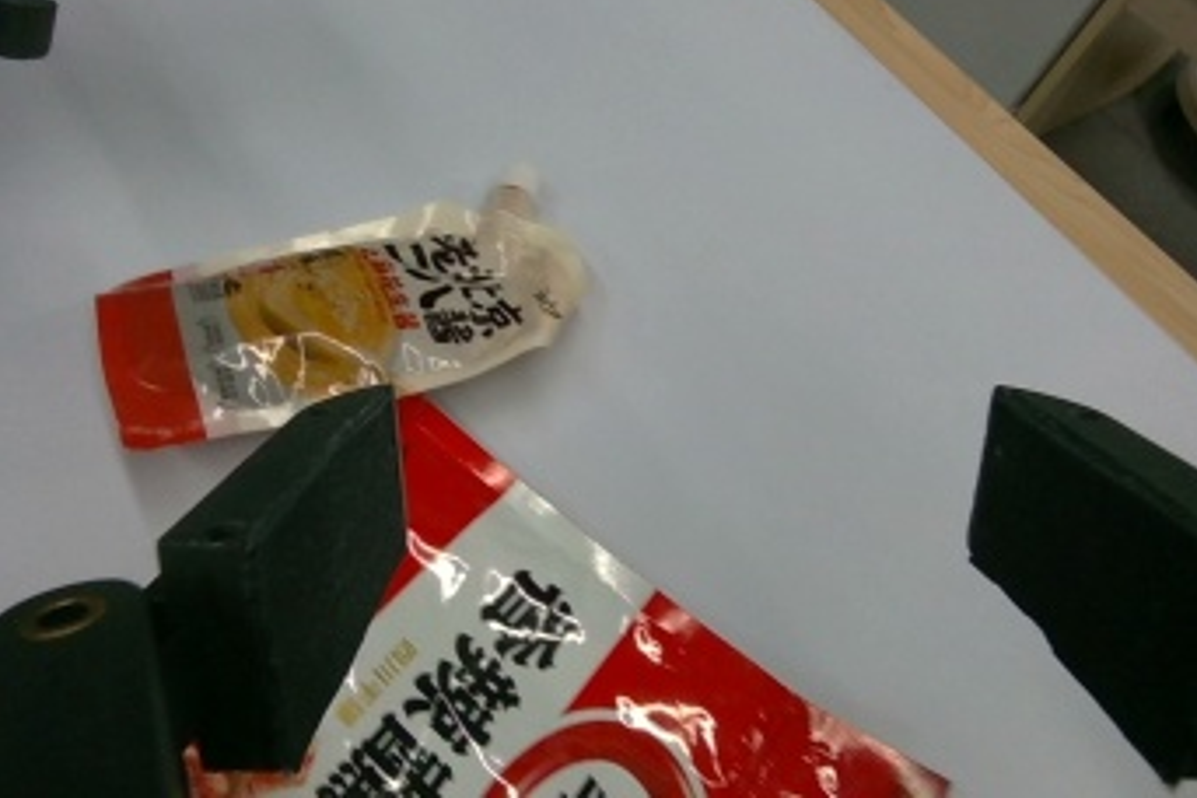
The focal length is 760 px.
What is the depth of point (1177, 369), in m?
0.36
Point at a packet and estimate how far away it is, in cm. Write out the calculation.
Position in the image: (404, 299)
Opposite edges: (109, 384), (576, 248)
Span in pixels = sqrt((576 - 109)**2 + (384 - 248)**2) = 486 px
True span ~ 16.3 cm
Distance from the camera = focal length * true span / span in pixels = 760 * 16.3 / 486 = 25.5 cm
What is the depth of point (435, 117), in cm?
34.3
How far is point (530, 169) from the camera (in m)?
0.34
